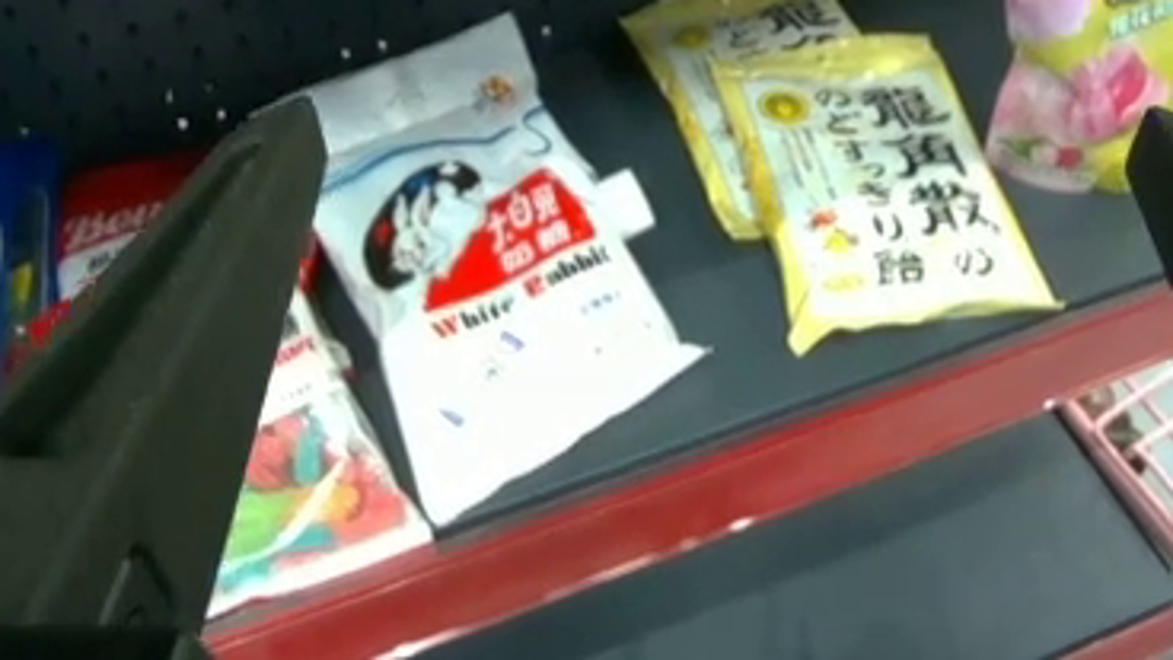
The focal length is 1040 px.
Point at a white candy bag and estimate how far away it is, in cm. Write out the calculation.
Location: (476, 250)
Edges: (364, 314), (596, 181)
Size in the image = sqrt((596 - 364)^2 + (314 - 181)^2) = 267 px
True size: about 12.5 cm
Depth = focal length * true size / size in the image = 1040 * 12.5 / 267 = 48.7 cm
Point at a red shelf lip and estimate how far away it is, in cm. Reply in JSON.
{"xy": [470, 581], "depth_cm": 43.6}
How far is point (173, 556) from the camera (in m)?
0.087
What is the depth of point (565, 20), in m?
0.634
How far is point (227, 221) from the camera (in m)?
0.105
